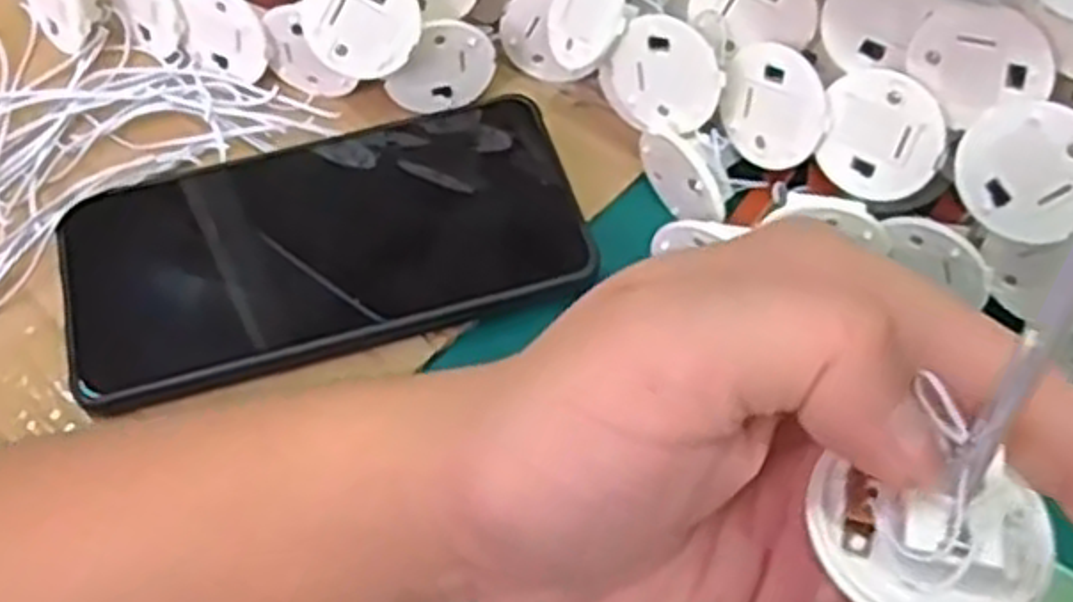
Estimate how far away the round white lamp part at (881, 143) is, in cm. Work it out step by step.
Edges: (881, 68), (881, 204)
Real size ~ 4.0 cm
Apparent size = 204 - 68 = 136 px
Focal length ~ 1110 px
Distance from the camera = focal length * real size / apparent size = 1110 * 4.0 / 136 = 32.6 cm
